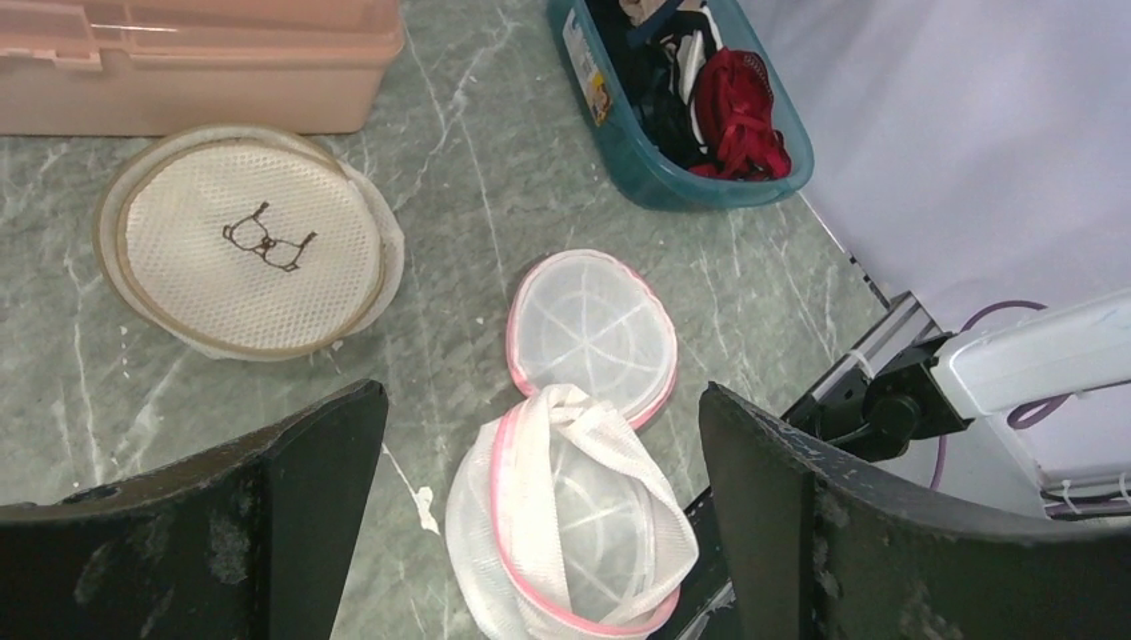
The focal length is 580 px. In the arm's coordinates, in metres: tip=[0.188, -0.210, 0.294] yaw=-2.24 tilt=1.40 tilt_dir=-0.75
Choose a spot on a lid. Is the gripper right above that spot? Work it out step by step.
Lid: at (591, 332)
Going straight down, the gripper lands at: (370, 533)
Offset right in the picture ≈ 0.158 m
Offset up in the picture ≈ 0.177 m
Picture right, in the arm's axes = (cos(yaw), sin(yaw)) = (cos(-2.24), sin(-2.24)) = (-0.620, -0.784)
Picture up, in the arm's axes = (-sin(yaw), cos(yaw)) = (0.784, -0.620)
Move = offset right × picture right + offset up × picture up = 0.158 × (-0.620, -0.784) + 0.177 × (0.784, -0.620) = (0.041, -0.234) m
Target = tip + move = (0.188, -0.210) + (0.041, -0.234) = (0.229, -0.444) m
Distance to move = √(0.041² + (-0.234)²) = 0.238 m
Lined up (within 0.02 m)? 0.238 ≥ 0.02, so no
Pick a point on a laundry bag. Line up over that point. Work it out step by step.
Laundry bag: at (528, 506)
Going straight down, the gripper lands at: (370, 533)
Offset right in the picture ≈ 0.086 m
Offset up in the picture ≈ 0.016 m
Picture right, in the arm's axes = (cos(yaw), sin(yaw)) = (cos(-2.24), sin(-2.24)) = (-0.620, -0.784)
Picture up, in the arm's axes = (-sin(yaw), cos(yaw)) = (0.784, -0.620)
Move = offset right × picture right + offset up × picture up = 0.086 × (-0.620, -0.784) + 0.016 × (0.784, -0.620) = (-0.041, -0.077) m
Target = tip + move = (0.188, -0.210) + (-0.041, -0.077) = (0.147, -0.287) m
Distance to move = √((-0.041)² + (-0.077)²) = 0.087 m
Lined up before the move (within 0.02 m)? 0.087 ≥ 0.02, so no
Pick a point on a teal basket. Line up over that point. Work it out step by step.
Teal basket: at (654, 180)
Going straight down, the gripper lands at: (370, 533)
Offset right in the picture ≈ 0.199 m
Offset up in the picture ≈ 0.326 m
Picture right, in the arm's axes = (cos(yaw), sin(yaw)) = (cos(-2.24), sin(-2.24)) = (-0.620, -0.784)
Picture up, in the arm's axes = (-sin(yaw), cos(yaw)) = (0.784, -0.620)
Move = offset right × picture right + offset up × picture up = 0.199 × (-0.620, -0.784) + 0.326 × (0.784, -0.620) = (0.132, -0.358) m
Target = tip + move = (0.188, -0.210) + (0.132, -0.358) = (0.320, -0.568) m
Distance to move = √(0.132² + (-0.358)²) = 0.382 m
Lined up before the move (within 0.02 m)? 0.382 ≥ 0.02, so no
